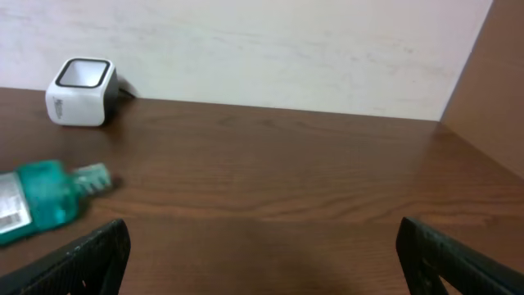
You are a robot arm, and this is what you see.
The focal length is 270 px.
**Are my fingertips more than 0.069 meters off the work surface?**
Yes.

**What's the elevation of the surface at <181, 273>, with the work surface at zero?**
Its height is 0.000 meters.

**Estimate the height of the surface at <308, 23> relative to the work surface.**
Its height is 0.181 meters.

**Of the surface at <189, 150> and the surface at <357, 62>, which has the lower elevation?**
It's the surface at <189, 150>.

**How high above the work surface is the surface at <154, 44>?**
Its height is 0.115 meters.

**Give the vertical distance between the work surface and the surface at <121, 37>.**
It's 0.121 meters up.

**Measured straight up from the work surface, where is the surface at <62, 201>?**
It's 0.034 meters up.

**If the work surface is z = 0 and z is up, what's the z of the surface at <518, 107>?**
It's 0.101 meters up.

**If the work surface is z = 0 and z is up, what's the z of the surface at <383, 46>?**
It's 0.155 meters up.

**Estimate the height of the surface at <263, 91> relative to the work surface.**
It's 0.037 meters up.

